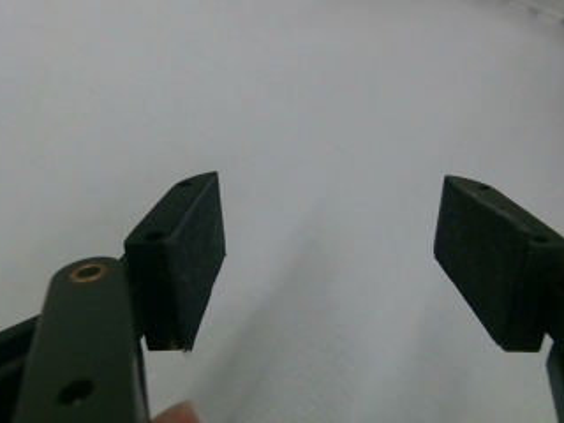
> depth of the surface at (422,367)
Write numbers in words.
Fourteen centimetres
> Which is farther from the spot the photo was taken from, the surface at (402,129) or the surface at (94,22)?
The surface at (94,22)
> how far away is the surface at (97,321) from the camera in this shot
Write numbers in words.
Six centimetres
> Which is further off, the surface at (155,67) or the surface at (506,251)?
The surface at (155,67)
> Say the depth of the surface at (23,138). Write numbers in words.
Nineteen centimetres
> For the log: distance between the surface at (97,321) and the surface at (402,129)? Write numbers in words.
Nineteen centimetres
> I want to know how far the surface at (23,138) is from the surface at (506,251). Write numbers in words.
Twenty-one centimetres
